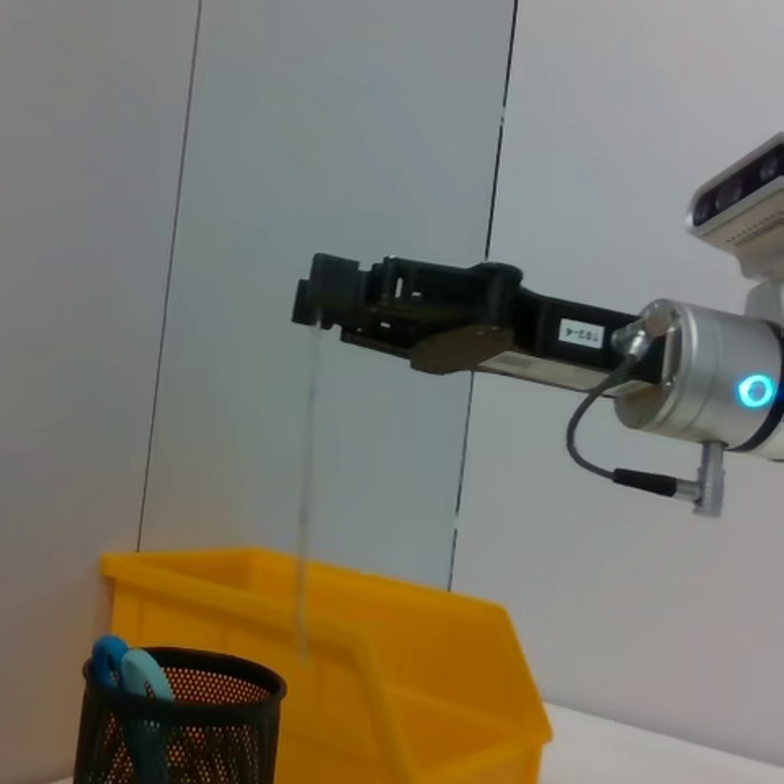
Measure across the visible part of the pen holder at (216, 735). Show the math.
Real size ≈ 7.5 cm
Edges: (82, 716), (278, 716)
Size in pixels = 278 − 82 = 196 px
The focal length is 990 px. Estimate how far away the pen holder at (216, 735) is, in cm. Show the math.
Depth = focal length × real size ÷ size in pixels = 990 × 7.5 ÷ 196 = 37.9 cm
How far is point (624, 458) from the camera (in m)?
0.829
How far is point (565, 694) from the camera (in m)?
0.839
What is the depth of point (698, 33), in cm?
82.0
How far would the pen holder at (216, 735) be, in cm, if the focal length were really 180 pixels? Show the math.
Depth = focal length × real size ÷ size in pixels = 180 × 7.5 ÷ 196 = 6.9 cm
